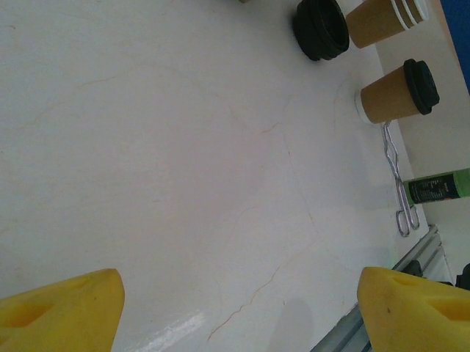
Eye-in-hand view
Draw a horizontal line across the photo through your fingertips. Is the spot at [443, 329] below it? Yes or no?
Yes.
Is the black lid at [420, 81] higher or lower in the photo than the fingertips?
The black lid at [420, 81] is higher in the photo.
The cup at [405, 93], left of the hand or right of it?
From the hand's current position, the cup at [405, 93] is to the right.
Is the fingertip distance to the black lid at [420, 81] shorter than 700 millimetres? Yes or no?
yes
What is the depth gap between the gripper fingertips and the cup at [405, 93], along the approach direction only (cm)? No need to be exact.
The forward distance from the fingertips along the approach axis to the cup at [405, 93] is 37 centimetres.
